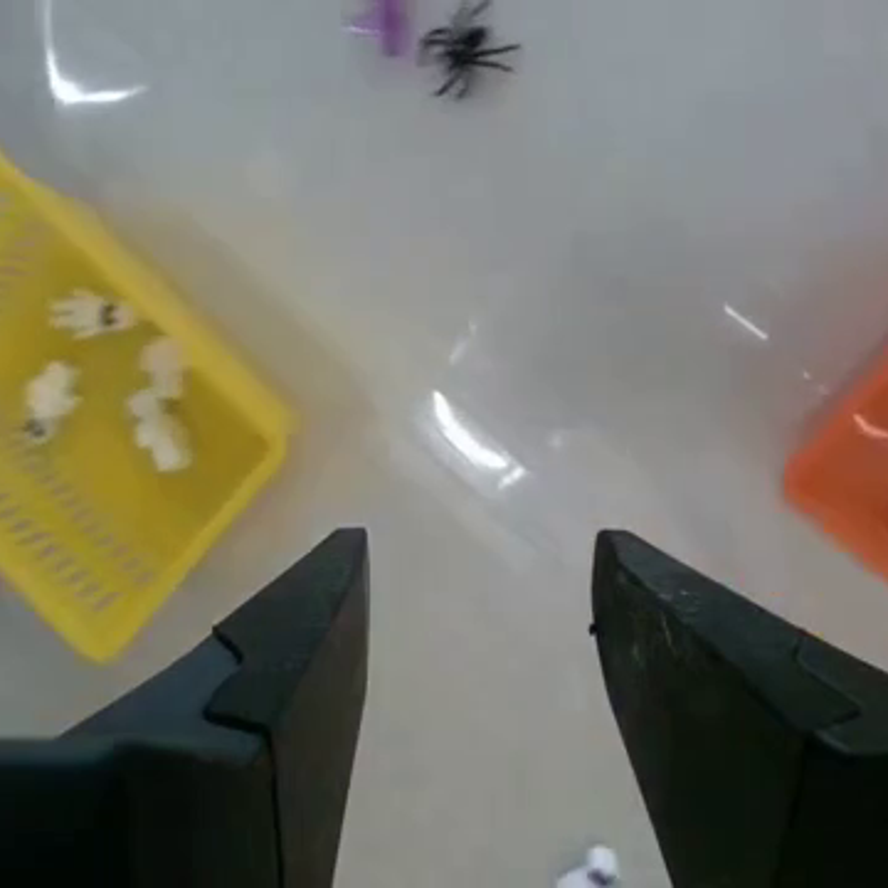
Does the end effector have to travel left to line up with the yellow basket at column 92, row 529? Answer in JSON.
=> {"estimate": true}
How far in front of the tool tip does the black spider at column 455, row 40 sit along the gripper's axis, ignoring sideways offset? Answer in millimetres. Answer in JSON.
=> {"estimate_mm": 211}
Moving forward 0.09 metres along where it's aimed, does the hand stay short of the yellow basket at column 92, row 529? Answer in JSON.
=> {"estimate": true}
